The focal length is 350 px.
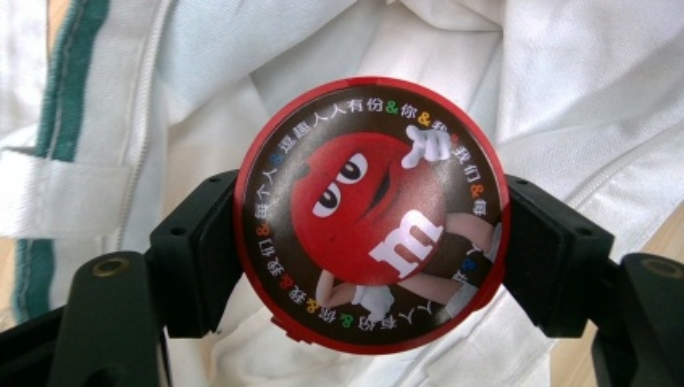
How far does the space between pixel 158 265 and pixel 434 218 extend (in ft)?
0.174

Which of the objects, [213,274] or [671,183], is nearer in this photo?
[213,274]

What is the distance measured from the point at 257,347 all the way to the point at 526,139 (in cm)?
16.8

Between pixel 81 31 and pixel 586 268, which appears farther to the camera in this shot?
pixel 81 31

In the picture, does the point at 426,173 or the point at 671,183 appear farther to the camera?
the point at 671,183

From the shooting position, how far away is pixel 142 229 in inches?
5.32

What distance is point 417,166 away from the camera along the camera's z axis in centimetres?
7.2

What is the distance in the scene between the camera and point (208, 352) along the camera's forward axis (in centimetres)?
18.0

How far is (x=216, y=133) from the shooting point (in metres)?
0.184

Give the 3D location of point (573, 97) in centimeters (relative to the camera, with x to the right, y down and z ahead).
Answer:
(10.6, -4.4, 15.9)

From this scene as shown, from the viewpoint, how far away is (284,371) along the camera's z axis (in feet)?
0.540

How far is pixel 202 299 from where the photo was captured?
0.216ft

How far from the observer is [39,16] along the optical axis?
0.217m

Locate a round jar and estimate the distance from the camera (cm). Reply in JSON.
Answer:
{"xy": [371, 213], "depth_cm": 7.1}

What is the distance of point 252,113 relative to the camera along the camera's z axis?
0.588 feet

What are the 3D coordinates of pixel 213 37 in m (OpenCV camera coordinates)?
(-0.052, -0.063, 0.141)

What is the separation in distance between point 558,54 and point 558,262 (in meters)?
0.130

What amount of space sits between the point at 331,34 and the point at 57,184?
0.517 ft
